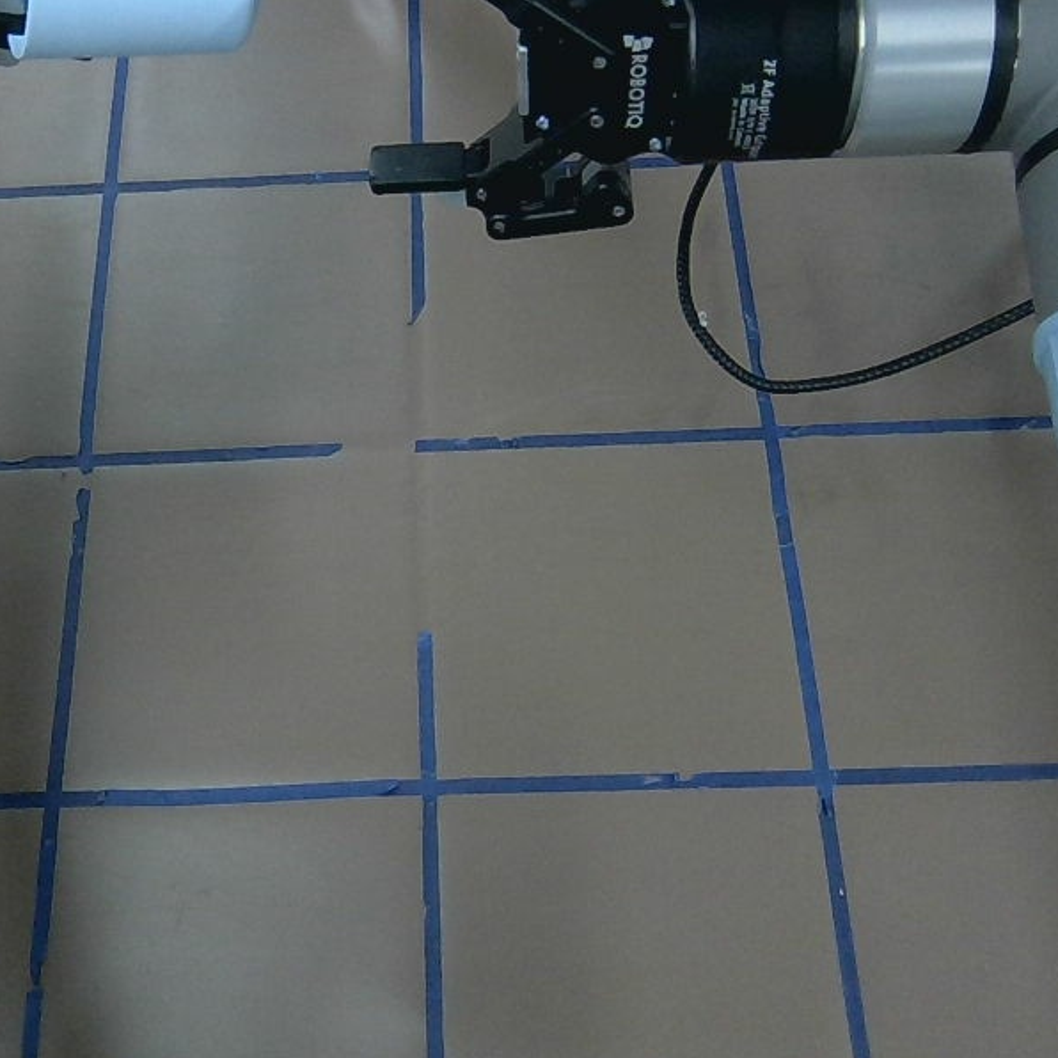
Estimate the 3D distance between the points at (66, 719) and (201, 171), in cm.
44.5
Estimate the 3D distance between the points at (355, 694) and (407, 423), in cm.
20.2
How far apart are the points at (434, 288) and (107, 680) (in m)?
0.373
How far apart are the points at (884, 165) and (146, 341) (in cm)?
58.2
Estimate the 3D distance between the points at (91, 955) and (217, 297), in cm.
47.0
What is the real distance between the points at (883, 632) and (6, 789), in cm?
57.9
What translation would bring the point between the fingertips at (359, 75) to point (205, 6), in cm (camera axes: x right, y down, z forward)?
-5.5, -2.0, -1.4
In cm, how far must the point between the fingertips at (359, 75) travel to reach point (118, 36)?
8.8
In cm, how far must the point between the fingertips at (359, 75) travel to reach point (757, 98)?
14.4
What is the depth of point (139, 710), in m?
0.817
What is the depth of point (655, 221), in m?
0.949
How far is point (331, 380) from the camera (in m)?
0.909
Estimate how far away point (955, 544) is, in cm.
83.3
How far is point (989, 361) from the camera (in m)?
0.886
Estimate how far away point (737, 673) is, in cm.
80.3
